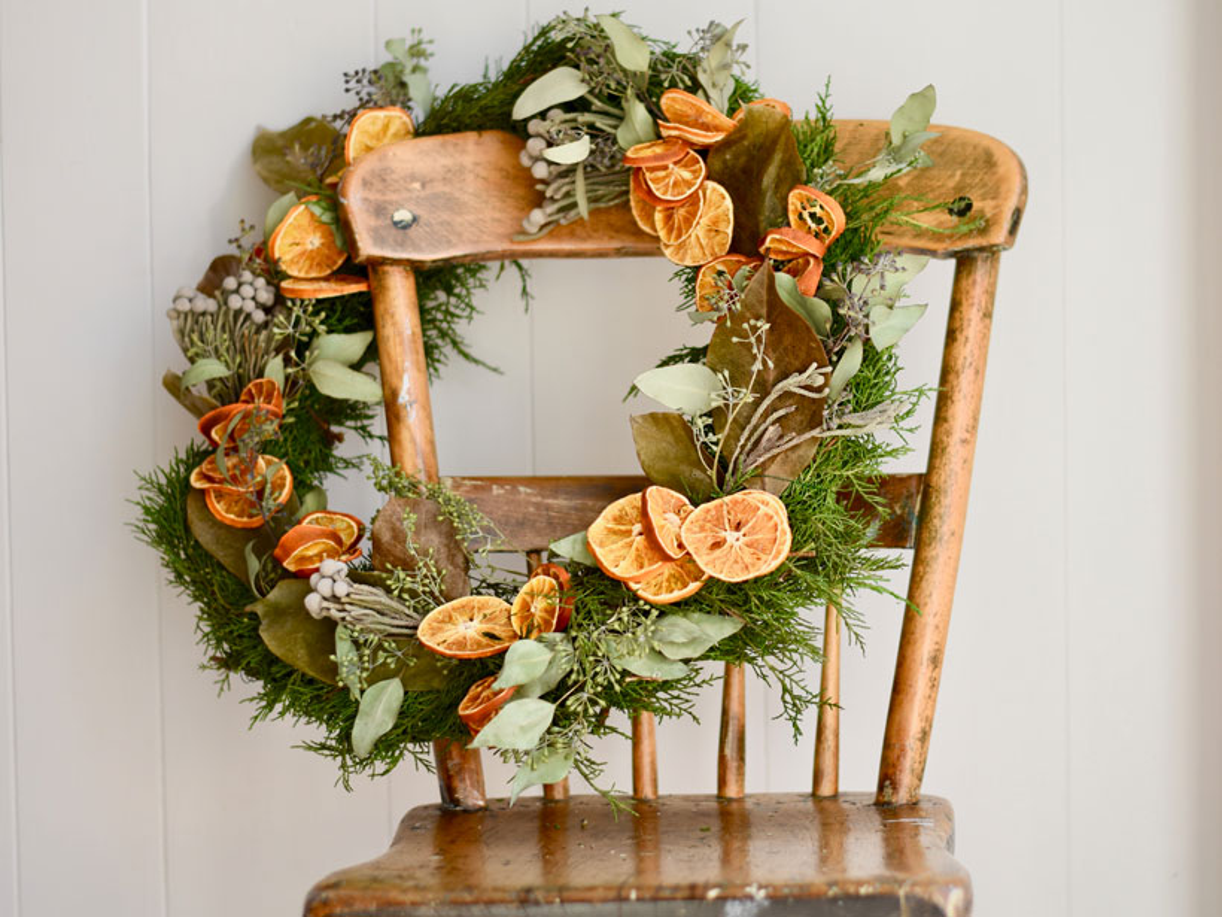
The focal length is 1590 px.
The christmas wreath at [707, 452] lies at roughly 96.6 cm from the camera.
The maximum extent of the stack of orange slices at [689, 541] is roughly 11.8 cm.
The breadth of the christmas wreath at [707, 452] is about 47.6 cm.
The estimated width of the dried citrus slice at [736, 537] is 6.4 cm.
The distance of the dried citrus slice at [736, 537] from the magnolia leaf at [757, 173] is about 22.7 cm.
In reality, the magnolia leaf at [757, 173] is 5.9 cm wide.
